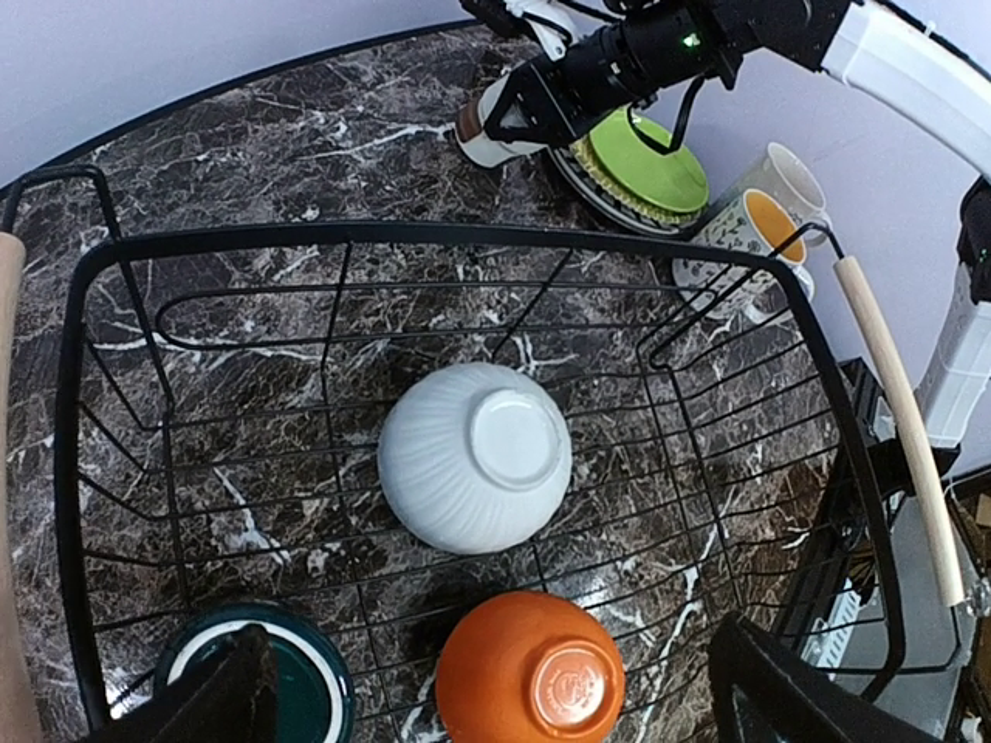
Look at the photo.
Operator: Compute the displacement from the fingertips to the orange bowl @ [531, 669] in the end-effector frame.
1: 2.2 cm to the right; 14.5 cm up; 9.5 cm forward
2: 2.2 cm to the left; 14.5 cm down; 9.5 cm forward
3: 2.2 cm to the right; 14.5 cm down; 9.5 cm forward
4: 2.2 cm to the left; 14.5 cm up; 9.5 cm forward
Robot: 3
